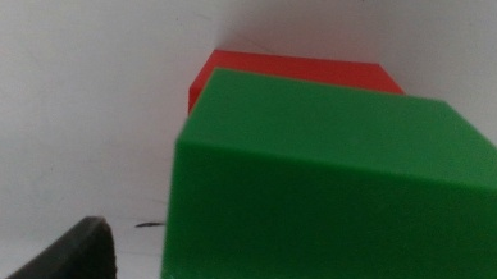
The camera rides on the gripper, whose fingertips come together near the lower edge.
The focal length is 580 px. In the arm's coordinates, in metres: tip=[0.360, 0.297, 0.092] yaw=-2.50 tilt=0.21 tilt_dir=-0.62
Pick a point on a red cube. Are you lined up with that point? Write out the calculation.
Red cube: pixel (322, 71)
Going straight down, the gripper lands at: (276, 189)
Gap right in the image ~ 0.013 m
Gap up in the image ~ 0.037 m
Image right, in the arm's axes = (cos(yaw), sin(yaw)) = (cos(-2.50), sin(-2.50)) = (-0.801, -0.598)
Image up, in the arm's axes = (-sin(yaw), cos(yaw)) = (0.598, -0.801)
Move = gap right * image right + gap up * image up = 0.013 * (-0.801, -0.598) + 0.037 * (0.598, -0.801) = (0.012, -0.037) m
New position = tip + move = (0.360, 0.297) + (0.012, -0.037) = (0.372, 0.260) m
Length of the move = sqrt(0.012**2 + (-0.037)**2) = 0.039 m
Lined up (within 0.02 m)? 0.039 >= 0.02, so no
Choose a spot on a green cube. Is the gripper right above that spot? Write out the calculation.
Green cube: pixel (347, 216)
Going straight down, the gripper lands at: (276, 189)
Gap right in the image ~ 0.011 m
Gap up in the image ~ 0.026 m, after correcting for the viewing angle (in raw pixels, the point is below the landing spot)
Image right, in the arm's axes = (cos(yaw), sin(yaw)) = (cos(-2.50), sin(-2.50)) = (-0.801, -0.598)
Image up, in the arm's axes = (-sin(yaw), cos(yaw)) = (0.598, -0.801)
Move = gap right * image right + gap up * image up = 0.011 * (-0.801, -0.598) + 0.026 * (0.598, -0.801) = (0.007, -0.027) m
New position = tip + move = (0.360, 0.297) + (0.007, -0.027) = (0.367, 0.270) m
Length of the move = sqrt(0.007**2 + (-0.027)**2) = 0.028 m
Lined up (within 0.02 m)? 0.028 >= 0.02, so no
